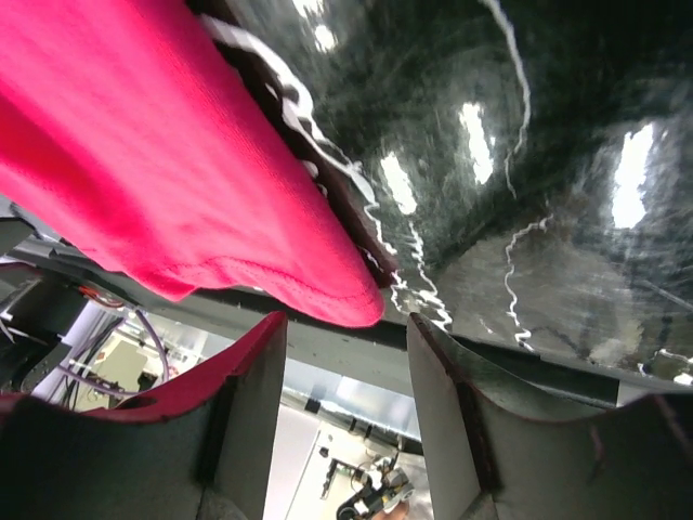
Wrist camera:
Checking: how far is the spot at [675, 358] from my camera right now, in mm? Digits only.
124
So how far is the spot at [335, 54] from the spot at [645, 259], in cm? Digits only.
7.7
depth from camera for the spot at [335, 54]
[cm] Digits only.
7.4
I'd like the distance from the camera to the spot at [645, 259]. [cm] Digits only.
9.0
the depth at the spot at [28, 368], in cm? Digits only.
43.1
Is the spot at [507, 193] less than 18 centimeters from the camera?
Yes.
